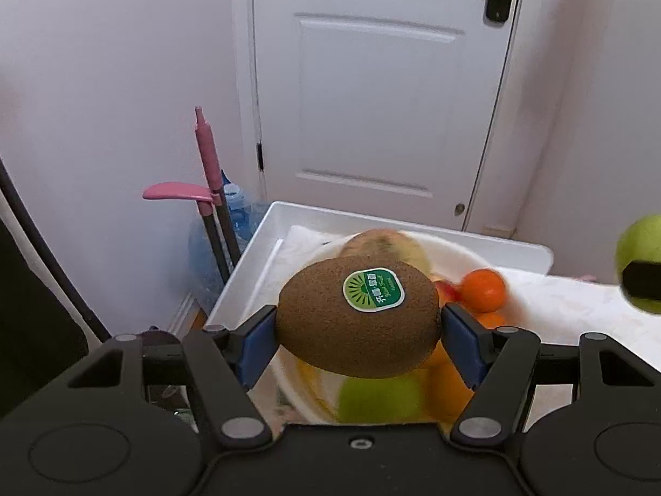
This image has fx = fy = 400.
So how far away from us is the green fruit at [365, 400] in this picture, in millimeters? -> 224 mm
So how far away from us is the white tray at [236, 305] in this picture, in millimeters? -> 306 mm
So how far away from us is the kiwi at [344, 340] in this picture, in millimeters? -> 129 mm
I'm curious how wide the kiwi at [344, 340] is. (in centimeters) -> 5.8 cm
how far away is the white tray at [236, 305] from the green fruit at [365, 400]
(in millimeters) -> 137 mm
